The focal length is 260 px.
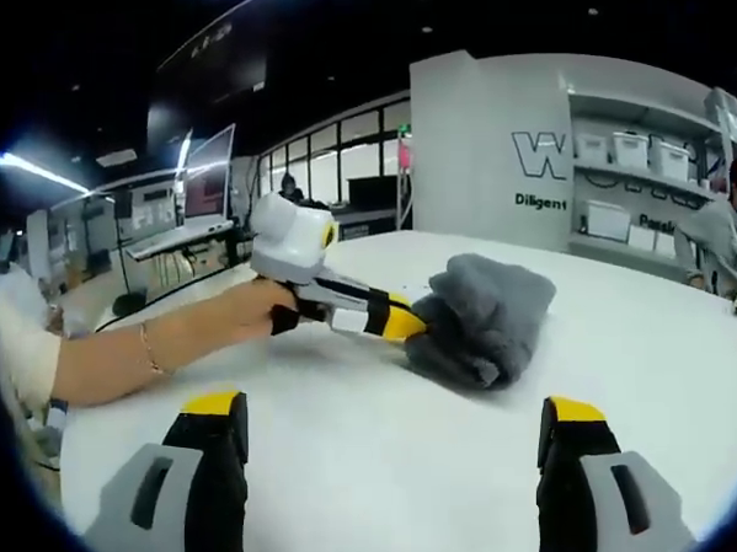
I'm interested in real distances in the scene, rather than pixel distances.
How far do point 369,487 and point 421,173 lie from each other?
2872mm

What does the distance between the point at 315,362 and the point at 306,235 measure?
13.5 cm

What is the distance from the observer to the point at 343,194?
4564mm

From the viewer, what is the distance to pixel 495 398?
0.19m

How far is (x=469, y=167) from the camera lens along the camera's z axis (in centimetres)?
233.7

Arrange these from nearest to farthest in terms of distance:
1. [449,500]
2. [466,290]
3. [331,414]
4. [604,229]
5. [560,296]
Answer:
[449,500] → [331,414] → [466,290] → [560,296] → [604,229]

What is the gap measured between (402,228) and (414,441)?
282.4 cm

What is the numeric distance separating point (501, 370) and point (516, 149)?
2.58 m

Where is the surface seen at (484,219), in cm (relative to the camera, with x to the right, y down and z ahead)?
(115.8, -57.9, 240.5)

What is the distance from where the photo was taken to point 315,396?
21.6cm

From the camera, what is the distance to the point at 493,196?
2.28 m

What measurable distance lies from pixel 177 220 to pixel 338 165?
167.87 inches

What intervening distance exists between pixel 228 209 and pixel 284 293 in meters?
0.44

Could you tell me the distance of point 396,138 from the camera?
3491mm

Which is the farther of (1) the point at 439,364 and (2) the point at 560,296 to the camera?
(2) the point at 560,296

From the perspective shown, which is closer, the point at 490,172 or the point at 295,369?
the point at 295,369

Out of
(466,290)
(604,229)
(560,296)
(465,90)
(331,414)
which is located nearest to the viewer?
(331,414)

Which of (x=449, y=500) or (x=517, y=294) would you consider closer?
(x=449, y=500)

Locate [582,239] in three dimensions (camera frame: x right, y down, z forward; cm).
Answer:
(154.2, -28.2, 140.7)

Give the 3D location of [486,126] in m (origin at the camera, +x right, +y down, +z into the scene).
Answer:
(1.147, -1.514, 2.092)

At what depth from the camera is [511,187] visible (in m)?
2.15

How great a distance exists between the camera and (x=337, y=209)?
2707mm

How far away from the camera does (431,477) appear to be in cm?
12.9
